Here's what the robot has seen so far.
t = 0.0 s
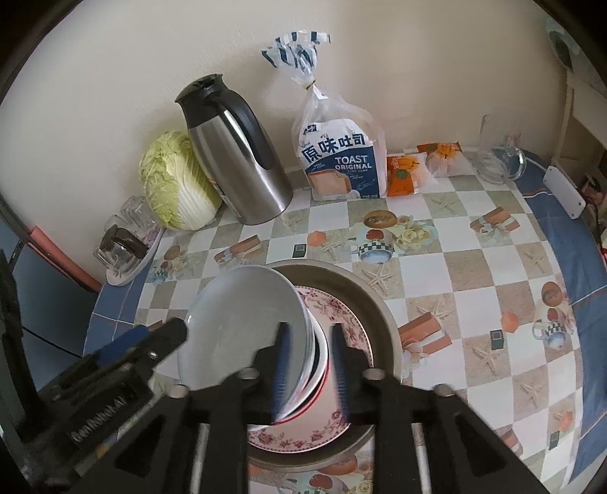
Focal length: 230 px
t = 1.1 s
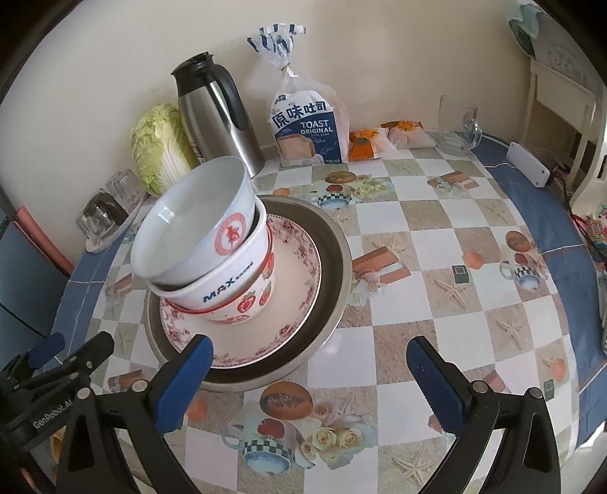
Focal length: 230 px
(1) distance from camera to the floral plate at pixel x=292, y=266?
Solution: about 9.8 in
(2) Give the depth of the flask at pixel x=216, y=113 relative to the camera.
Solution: about 12.5 in
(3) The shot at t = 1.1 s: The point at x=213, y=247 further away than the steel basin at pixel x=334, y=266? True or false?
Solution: false
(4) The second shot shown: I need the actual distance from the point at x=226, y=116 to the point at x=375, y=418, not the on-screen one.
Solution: about 18.7 in
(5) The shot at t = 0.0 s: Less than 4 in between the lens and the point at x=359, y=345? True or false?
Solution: false
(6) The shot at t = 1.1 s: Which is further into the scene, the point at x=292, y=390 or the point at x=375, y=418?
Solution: the point at x=292, y=390
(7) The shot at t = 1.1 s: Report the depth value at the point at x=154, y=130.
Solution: about 12.3 in
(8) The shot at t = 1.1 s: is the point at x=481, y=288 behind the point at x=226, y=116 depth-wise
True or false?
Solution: false
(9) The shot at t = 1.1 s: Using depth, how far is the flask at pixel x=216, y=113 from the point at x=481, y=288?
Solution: about 18.8 in
